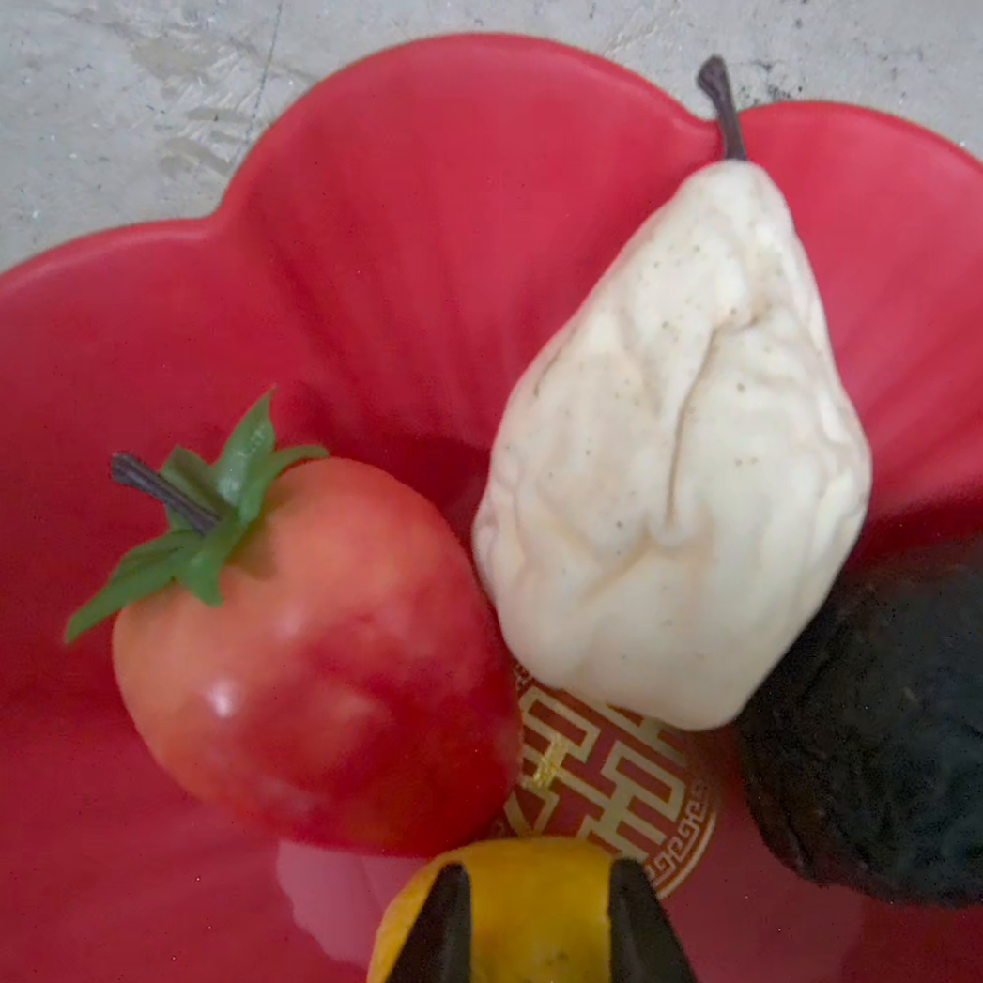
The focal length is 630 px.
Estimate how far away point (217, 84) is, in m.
0.16
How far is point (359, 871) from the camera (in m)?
0.14
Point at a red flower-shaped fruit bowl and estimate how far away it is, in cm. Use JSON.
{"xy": [22, 371], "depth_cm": 10.2}
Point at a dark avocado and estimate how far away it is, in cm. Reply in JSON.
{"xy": [968, 702], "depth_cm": 9.7}
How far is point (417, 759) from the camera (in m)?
0.10
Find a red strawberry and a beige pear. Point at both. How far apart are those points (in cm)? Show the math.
Red strawberry: at (314, 654), depth ≈ 9.1 cm
Beige pear: at (675, 469), depth ≈ 9.0 cm
Gap across the image ≈ 5.7 cm
Depth gap = 9.1 - 9.0 = 0.1 cm
Total distance = √(gap across the image² + depth gap²) = √(5.7² + 0.1²) = 5.7 cm
